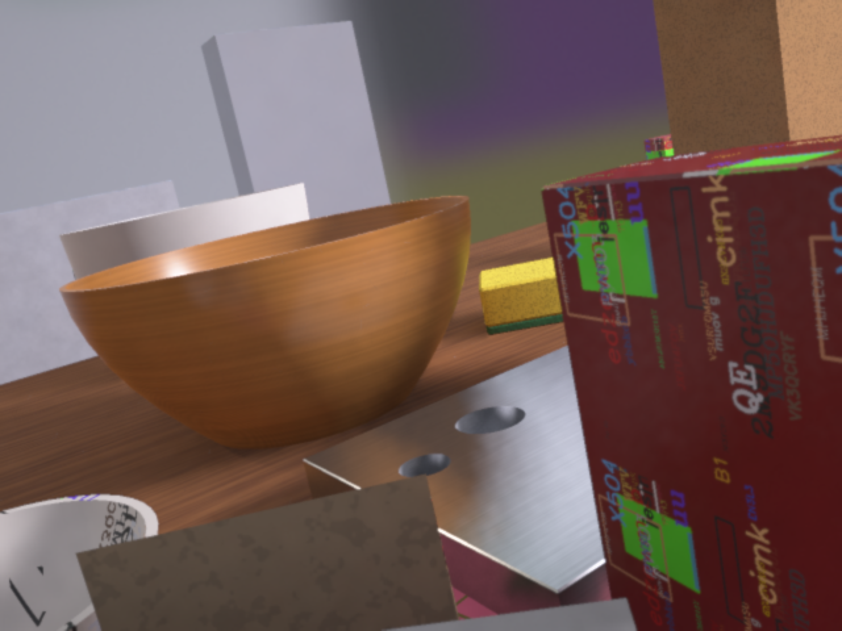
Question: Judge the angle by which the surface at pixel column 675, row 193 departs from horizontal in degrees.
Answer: 90 deg

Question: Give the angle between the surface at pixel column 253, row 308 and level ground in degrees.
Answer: 76 deg

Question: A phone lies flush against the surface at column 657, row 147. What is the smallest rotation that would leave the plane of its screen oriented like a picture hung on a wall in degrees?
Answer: 0 deg

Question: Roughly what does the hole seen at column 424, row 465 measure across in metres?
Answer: 0.02 m

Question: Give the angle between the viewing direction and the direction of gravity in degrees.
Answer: 78 deg

